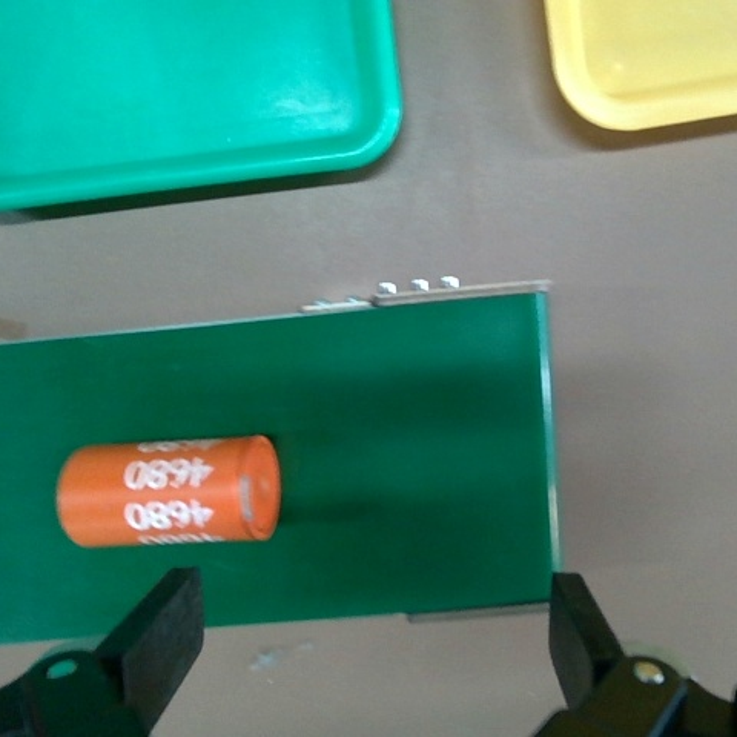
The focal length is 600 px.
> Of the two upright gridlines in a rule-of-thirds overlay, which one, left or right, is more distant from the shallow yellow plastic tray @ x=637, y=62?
left
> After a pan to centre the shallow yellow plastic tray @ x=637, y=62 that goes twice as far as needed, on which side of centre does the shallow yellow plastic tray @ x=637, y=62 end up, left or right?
left
